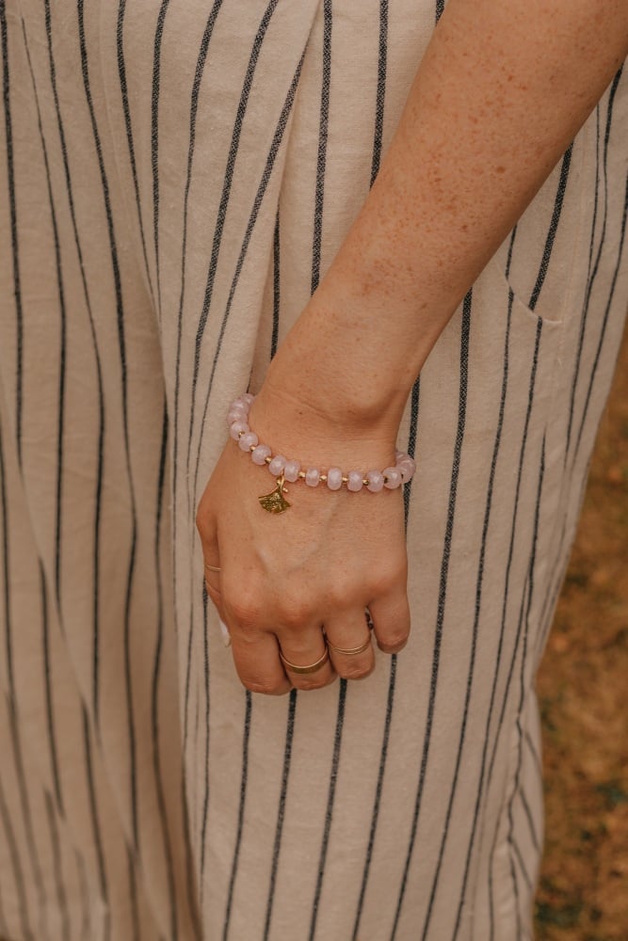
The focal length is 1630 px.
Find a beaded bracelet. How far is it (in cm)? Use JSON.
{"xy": [310, 473], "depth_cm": 60.2}
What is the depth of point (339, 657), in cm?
63.7
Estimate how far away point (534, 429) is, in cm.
66.0
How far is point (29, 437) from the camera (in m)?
0.78
